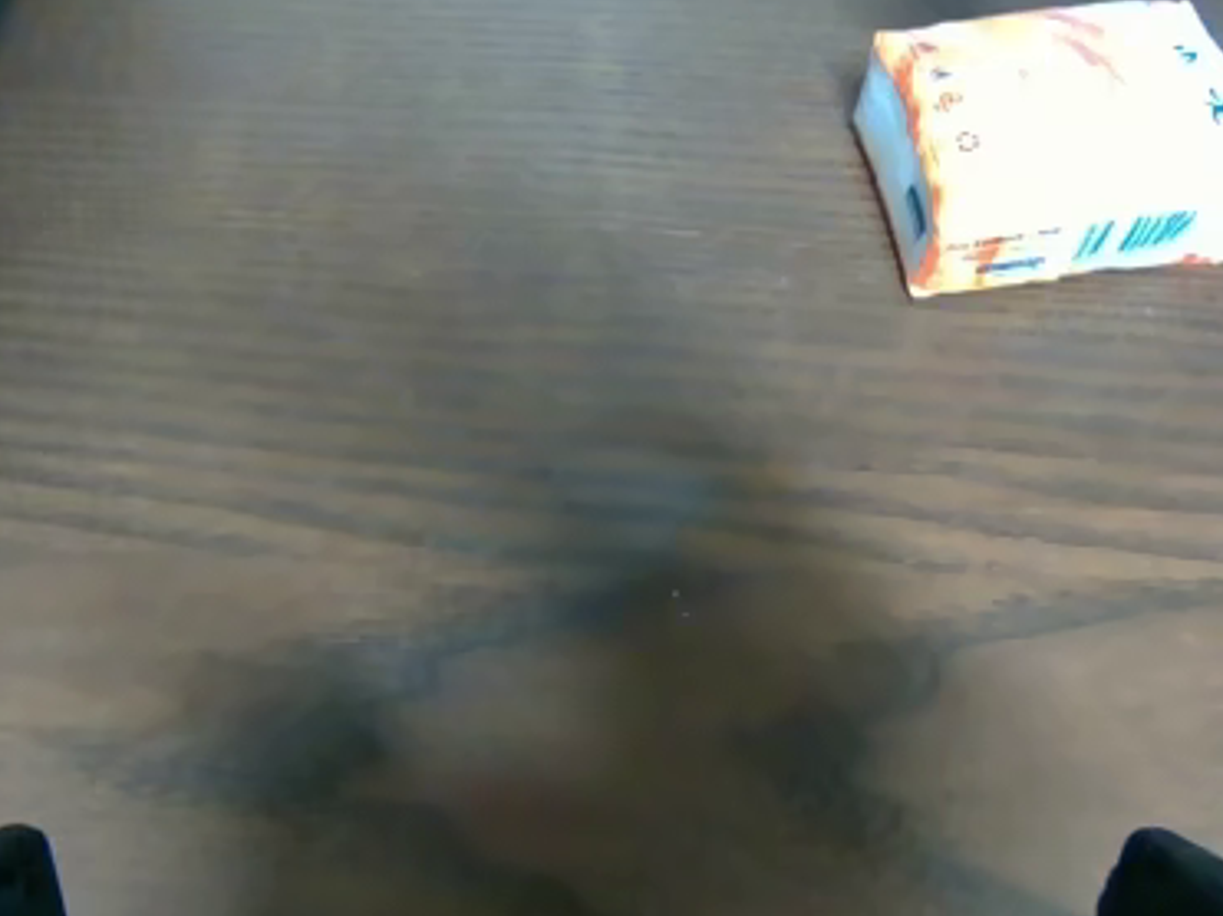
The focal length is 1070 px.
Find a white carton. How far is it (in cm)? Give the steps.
Location: (1073, 149)
Edges: (1058, 11), (1087, 267)
Apparent span = √((1087 − 1058)² + (267 − 11)²) = 258 px
Actual span ≈ 5.4 cm
Distance = focal length × actual span ÷ apparent span = 1070 × 5.4 ÷ 258 = 22.4 cm
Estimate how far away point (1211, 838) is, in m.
0.182
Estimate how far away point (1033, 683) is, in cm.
19.3
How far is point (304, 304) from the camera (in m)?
0.226
